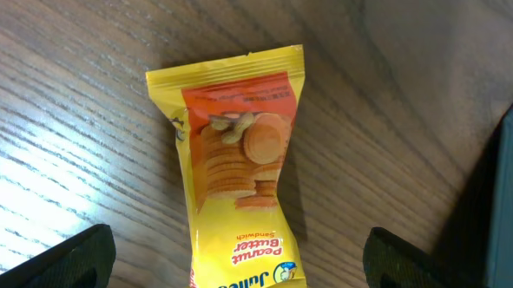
Operator: Find the offset of the packet from the fingertip point, expressed in the gripper frame.
Robot: Left: 3 millimetres / up: 37 millimetres / forward: 39 millimetres.
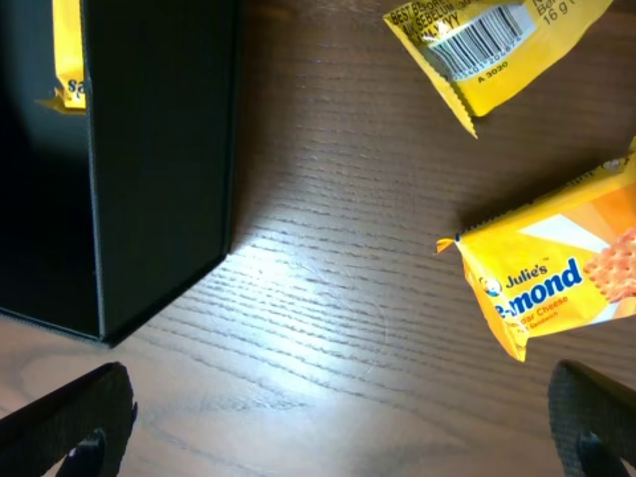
Operator: Find the offset of the yellow packet at (484, 44) from the fingertip point, expressed in the gripper frame.
Robot: Right: 44 millimetres / up: 70 millimetres / forward: 66 millimetres.
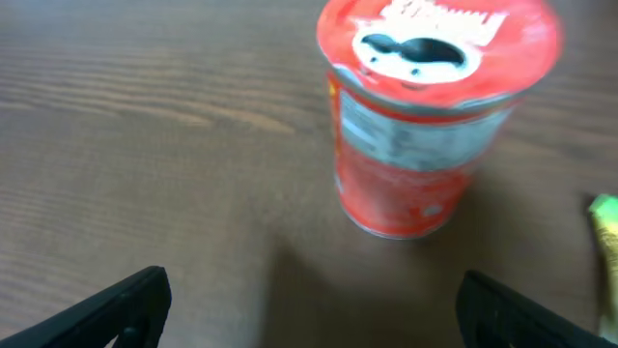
Operator: Find the offset of the can from the fingertip point, expressed in the gripper frame.
Robot: Right: 39 millimetres / up: 61 millimetres / forward: 28 millimetres.
